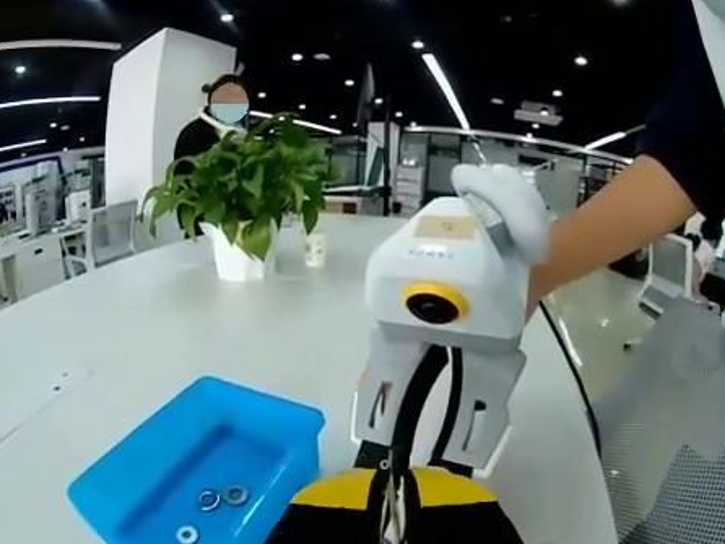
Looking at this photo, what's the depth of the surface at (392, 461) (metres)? 0.15 meters
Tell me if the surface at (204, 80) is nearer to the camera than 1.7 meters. no
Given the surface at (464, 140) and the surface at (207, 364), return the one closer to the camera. the surface at (207, 364)
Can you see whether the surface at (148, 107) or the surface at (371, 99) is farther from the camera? the surface at (148, 107)
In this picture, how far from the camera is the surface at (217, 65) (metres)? 2.97 meters
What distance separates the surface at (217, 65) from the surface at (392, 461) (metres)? 3.99 meters
